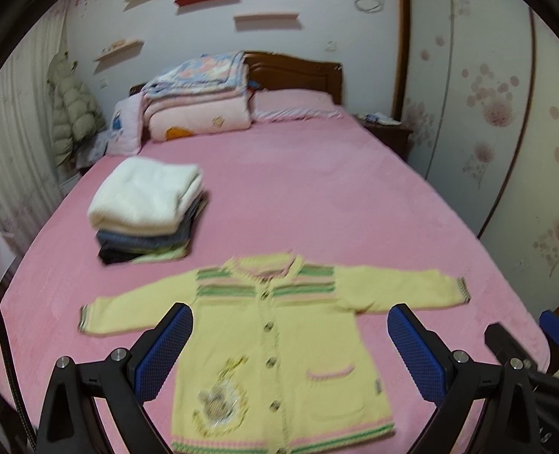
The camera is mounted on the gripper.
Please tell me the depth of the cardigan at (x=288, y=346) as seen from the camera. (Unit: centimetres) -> about 34.2 cm
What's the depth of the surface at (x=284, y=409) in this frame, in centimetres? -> about 25.3 cm
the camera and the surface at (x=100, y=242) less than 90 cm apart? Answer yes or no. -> yes
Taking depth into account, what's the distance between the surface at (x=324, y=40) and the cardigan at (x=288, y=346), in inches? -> about 82.4 in
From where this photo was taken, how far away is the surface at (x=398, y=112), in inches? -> about 71.5 in
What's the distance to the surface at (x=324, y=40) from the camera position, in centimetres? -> about 144.9 cm
